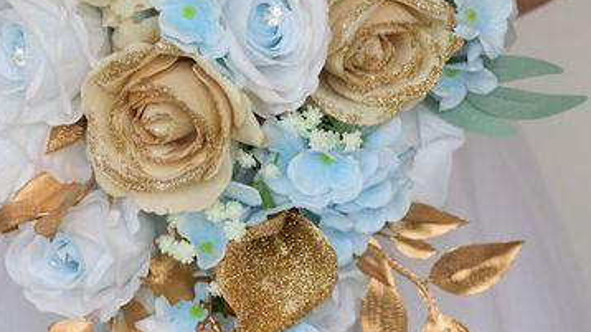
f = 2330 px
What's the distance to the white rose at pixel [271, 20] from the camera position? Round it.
42 inches
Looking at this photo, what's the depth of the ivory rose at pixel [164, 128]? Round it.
42 inches
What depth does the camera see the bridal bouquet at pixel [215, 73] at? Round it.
42 inches
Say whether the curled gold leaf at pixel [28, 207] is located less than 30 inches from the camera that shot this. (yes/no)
no
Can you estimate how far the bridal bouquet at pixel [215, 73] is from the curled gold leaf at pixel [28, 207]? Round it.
5 inches
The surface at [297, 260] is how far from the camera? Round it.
44 inches
